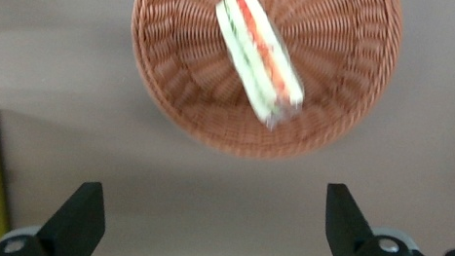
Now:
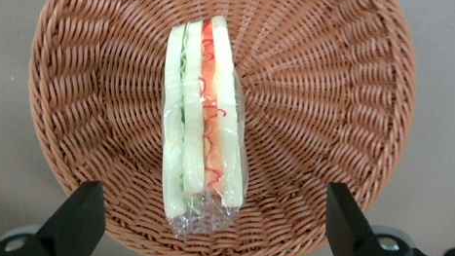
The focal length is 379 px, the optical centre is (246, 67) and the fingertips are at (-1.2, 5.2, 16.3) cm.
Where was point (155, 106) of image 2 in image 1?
[223, 62]
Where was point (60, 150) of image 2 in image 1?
[178, 109]
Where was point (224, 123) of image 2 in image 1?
[274, 55]
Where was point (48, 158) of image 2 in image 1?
[170, 119]
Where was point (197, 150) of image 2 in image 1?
[264, 75]
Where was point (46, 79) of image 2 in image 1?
[151, 69]
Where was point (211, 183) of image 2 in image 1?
[280, 92]
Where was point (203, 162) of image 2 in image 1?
[270, 81]
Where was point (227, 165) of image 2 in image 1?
[286, 79]
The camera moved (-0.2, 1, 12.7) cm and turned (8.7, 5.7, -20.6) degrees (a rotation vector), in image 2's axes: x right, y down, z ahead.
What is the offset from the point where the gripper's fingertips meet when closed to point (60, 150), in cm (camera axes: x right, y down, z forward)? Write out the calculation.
In image 1: (178, 109)
Lens distortion: small
With the camera's turn undone = (178, 109) rotated by (-8.7, -5.7, 20.6) degrees = (115, 134)
Disparity in x = 115 - 60 = 55 px
Pixels from centre = 115 - 246 = -131 px
Depth = (focal length * move right - pixels from centre * move ahead) / disparity = (379 * (-0.2) - (-131) * 12.7) / 55 = (-75.8 - (-1663.7)) / 55 = 1587.9 / 55 = 28.9 cm
Right of the camera = (x - centre x) * depth / focal length = (60 - 246) * 28.9 / 379 = -14.2 cm
Down from the camera = (y - centre y) * depth / focal length = (150 - 67) * 28.9 / 379 = 6.3 cm
Offset = (right, down, depth) - fingertips = (-14.2, 6.3, 28.9) - (-1.2, 5.2, 16.3) = (-13.0, 1.1, 12.6) cm
Between the fingers? no
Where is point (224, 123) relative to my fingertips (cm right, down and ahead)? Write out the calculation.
In image 1: (274, 55)
Lens distortion: small
With the camera's turn undone = (274, 55) rotated by (-8.7, -5.7, 20.6) degrees = (229, 116)
Disparity in y = 116 - 123 = -7 px, too small to triangulate
Depth by eye ≈ 24.7 cm
Right of the camera = (x - centre x) * depth / focal length = (224 - 246) * 24.7 / 379 = -1.4 cm
Down from the camera = (y - centre y) * depth / focal length = (123 - 67) * 24.7 / 379 = 3.6 cm
Offset = (right, down, depth) - fingertips = (-1.4, 3.6, 24.7) - (-1.2, 5.2, 16.3) = (-0.2, -1.6, 8.4) cm
Between the fingers? no
